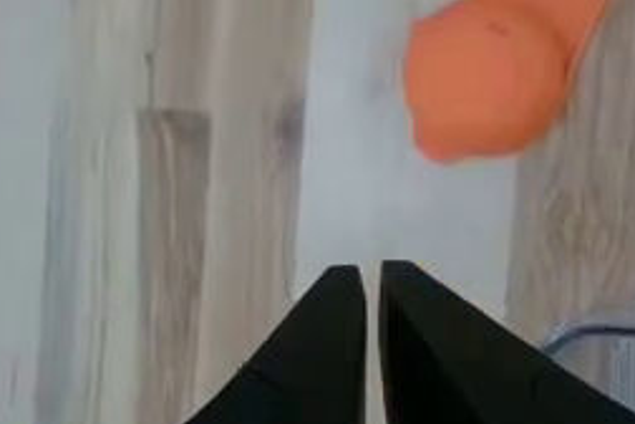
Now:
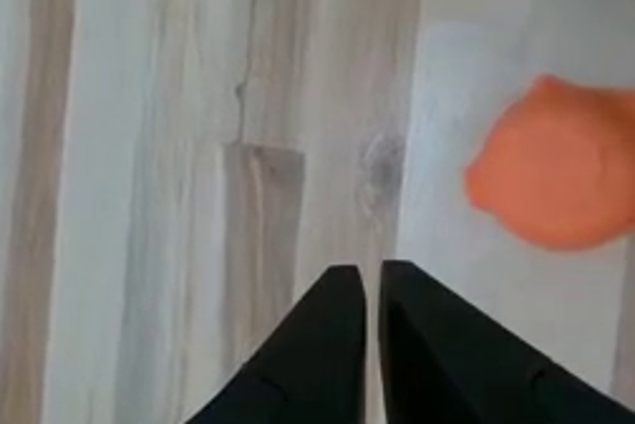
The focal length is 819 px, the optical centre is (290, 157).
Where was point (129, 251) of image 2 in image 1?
[48, 219]
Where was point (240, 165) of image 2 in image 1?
[151, 129]
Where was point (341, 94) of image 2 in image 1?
[245, 55]
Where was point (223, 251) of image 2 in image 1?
[137, 213]
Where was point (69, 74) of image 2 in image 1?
out of view
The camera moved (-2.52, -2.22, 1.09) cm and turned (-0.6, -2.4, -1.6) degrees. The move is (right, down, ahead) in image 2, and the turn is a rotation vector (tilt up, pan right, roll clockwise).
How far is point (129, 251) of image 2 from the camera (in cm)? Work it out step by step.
Match in image 1: (48, 219)
Lens distortion: small
With the camera's turn undone = (48, 219) rotated by (0.6, 2.4, 1.6) degrees = (84, 204)
Disparity in y = 204 - 251 = -47 px
Pixels from centre = 204 - 157 = 47 px
Depth = (focal length * move down - pixels from centre * move ahead) / disparity = (819 * (-2.22) - 47 * 1.09) / (-47) = (-1818.18 - 51.23) / (-47) = -1869.41 / (-47) = 39.8 cm
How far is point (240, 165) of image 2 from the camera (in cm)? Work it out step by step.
Match in image 1: (151, 129)
Lens distortion: small
With the camera's turn undone = (151, 129) rotated by (0.6, 2.4, 1.6) degrees = (187, 117)
Disparity in x = 187 - 240 = -53 px
Pixels from centre = 187 - 290 = -103 px
Depth = (focal length * move right - pixels from centre * move ahead) / disparity = (819 * (-2.52) - (-103) * 1.09) / (-53) = (-2063.88 - (-112.27)) / (-53) = -1951.61 / (-53) = 36.8 cm
